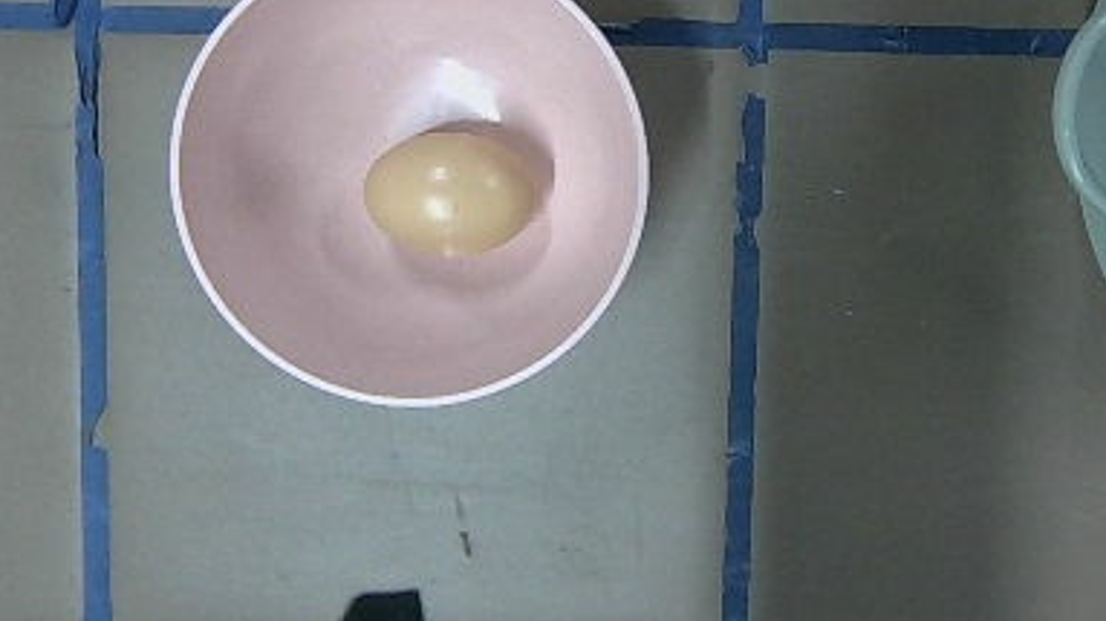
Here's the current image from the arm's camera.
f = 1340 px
Query: Based on real dimensions, which is larger, the pink bowl at pixel x=376, y=41 or the egg?
A) the pink bowl B) the egg
Result: A) the pink bowl
Query: which way should the pink bowl at pixel x=376, y=41 move sideways to be horizontally centered in the image? pick one please.
A) right B) left
Result: A) right
Query: Direction in the image for moving the egg to the pink bowl at pixel x=376, y=41? Pick up or down.
A) up B) down
Result: A) up
